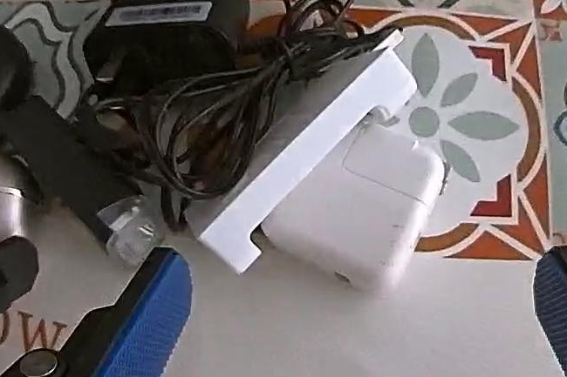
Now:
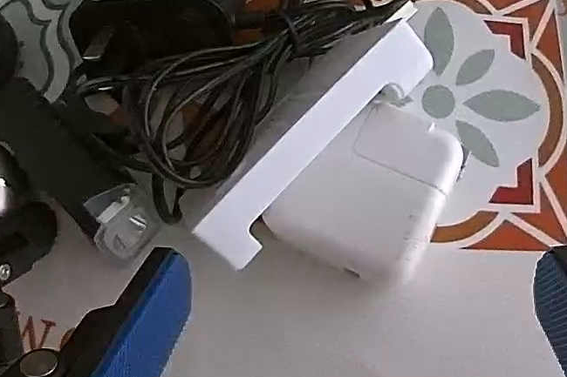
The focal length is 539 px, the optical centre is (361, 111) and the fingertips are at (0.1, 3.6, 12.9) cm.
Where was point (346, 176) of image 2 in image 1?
[337, 189]
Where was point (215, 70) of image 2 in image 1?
[220, 92]
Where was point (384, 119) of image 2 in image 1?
[372, 138]
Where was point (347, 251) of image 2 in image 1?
[338, 257]
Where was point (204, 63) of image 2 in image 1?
[209, 86]
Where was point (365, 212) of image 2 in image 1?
[354, 223]
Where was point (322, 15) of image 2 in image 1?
[317, 41]
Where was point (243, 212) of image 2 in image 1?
[244, 221]
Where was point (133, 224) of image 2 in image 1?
[141, 232]
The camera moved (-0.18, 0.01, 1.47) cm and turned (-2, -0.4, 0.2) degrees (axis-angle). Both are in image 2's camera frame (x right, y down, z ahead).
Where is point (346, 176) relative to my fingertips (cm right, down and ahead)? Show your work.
Same point in image 1: (337, 189)
Lens distortion: small
Without the rotation = (337, 189) rotated by (2, 0.4, -0.2) degrees = (341, 170)
Shift in y = 170 - 176 = -6 px, too small to triangulate
Estimated depth ~ 13.7 cm
Right of the camera = (x - centre x) * depth / focal length = (346 - 361) * 13.7 / 539 = -0.4 cm
Down from the camera = (y - centre y) * depth / focal length = (176 - 111) * 13.7 / 539 = 1.7 cm
Offset = (right, down, depth) - fingertips = (-0.4, 1.7, 13.7) - (0.1, 3.6, 12.9) = (-0.5, -1.9, 0.8) cm
Between the fingers? maybe
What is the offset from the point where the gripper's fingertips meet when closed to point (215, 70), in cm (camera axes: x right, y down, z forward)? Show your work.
Same point in image 1: (220, 92)
Lens distortion: small
Without the rotation = (220, 92) rotated by (2, 0.4, -0.2) degrees = (224, 74)
Shift in x = 224 - 215 = 9 px, too small to triangulate
Estimated depth ~ 14.8 cm
Right of the camera = (x - centre x) * depth / focal length = (215 - 361) * 14.8 / 539 = -4.0 cm
Down from the camera = (y - centre y) * depth / focal length = (70 - 111) * 14.8 / 539 = -1.1 cm
Offset = (right, down, depth) - fingertips = (-4.0, -1.1, 14.8) - (0.1, 3.6, 12.9) = (-4.1, -4.7, 1.9) cm
Between the fingers? no
